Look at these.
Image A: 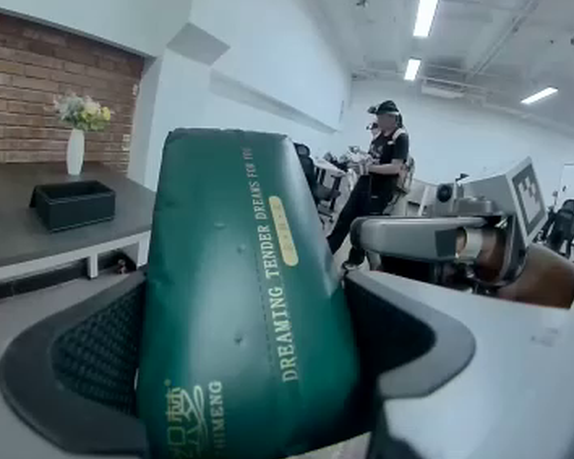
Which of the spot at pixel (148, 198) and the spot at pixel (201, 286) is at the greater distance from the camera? spot at pixel (148, 198)
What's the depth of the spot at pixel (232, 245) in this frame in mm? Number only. 110
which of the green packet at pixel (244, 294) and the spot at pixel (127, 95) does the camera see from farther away spot at pixel (127, 95)
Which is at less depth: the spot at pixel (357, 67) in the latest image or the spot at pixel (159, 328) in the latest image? spot at pixel (159, 328) in the latest image
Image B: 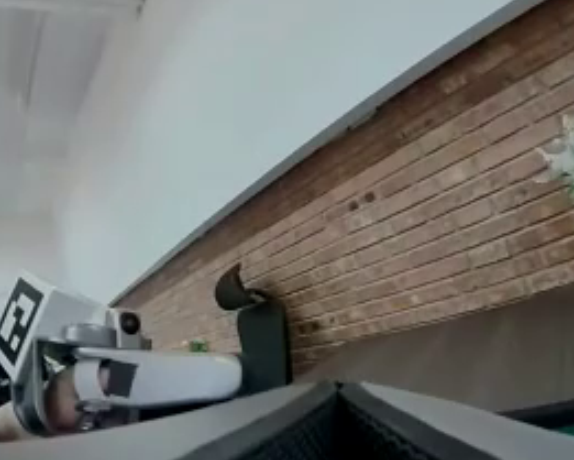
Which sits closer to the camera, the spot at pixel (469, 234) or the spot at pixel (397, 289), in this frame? spot at pixel (469, 234)
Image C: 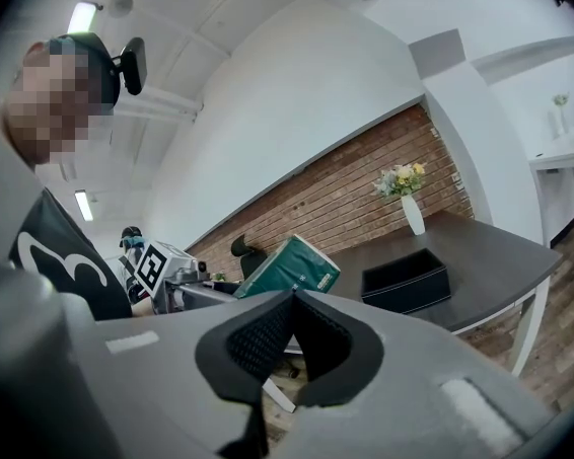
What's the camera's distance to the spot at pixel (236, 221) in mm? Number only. 1540
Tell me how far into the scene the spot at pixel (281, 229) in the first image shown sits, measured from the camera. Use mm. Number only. 116
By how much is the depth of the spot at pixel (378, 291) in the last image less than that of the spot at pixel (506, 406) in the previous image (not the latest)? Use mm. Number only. 91
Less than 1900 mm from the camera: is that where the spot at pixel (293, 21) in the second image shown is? Yes
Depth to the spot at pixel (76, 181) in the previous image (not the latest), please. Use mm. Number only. 2893
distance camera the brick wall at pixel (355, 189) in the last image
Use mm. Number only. 918
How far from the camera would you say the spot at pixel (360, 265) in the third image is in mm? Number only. 676
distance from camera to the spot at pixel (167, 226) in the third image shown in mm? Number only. 2361
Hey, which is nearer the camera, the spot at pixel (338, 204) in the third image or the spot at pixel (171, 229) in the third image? spot at pixel (338, 204) in the third image
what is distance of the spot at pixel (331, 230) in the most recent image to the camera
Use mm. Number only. 1055
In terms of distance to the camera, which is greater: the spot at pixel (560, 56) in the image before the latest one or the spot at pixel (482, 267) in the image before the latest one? spot at pixel (482, 267) in the image before the latest one
